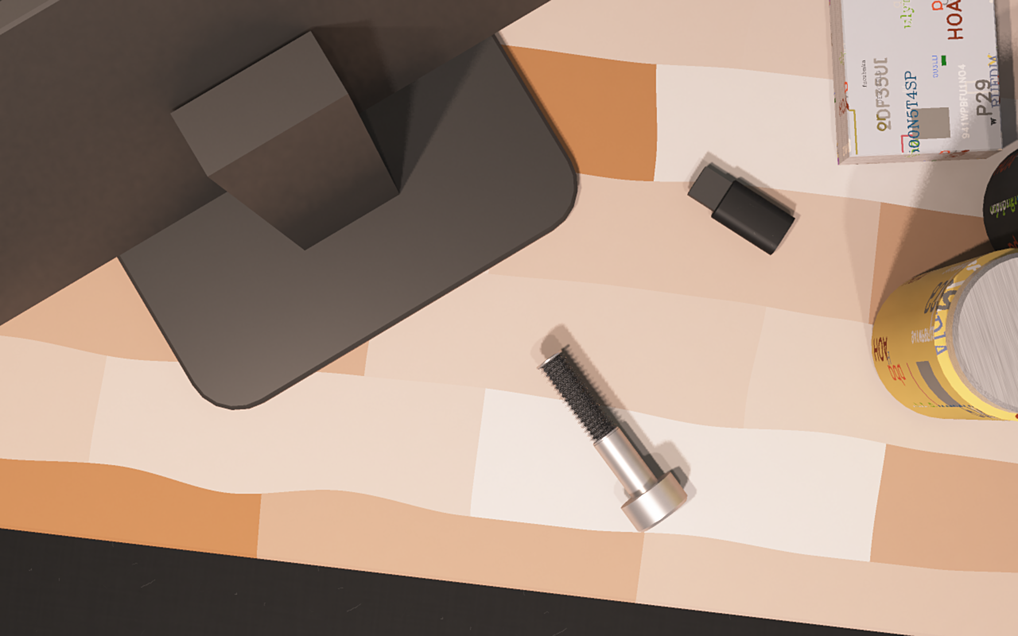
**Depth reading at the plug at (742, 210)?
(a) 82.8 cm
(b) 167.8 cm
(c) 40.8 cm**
(a)

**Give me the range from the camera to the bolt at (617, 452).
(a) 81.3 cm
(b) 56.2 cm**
(a)

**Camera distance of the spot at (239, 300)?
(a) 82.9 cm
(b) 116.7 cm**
(a)

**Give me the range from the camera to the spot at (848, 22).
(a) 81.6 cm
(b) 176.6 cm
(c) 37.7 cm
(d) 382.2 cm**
(a)

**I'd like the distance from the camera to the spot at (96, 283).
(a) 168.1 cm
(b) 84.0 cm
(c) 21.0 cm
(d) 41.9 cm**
(b)

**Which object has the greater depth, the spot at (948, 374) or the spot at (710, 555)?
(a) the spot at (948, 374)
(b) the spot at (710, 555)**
(b)

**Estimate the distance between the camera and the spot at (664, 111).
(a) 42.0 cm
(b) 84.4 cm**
(b)

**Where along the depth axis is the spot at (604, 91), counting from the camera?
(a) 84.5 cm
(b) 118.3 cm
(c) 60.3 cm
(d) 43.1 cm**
(a)

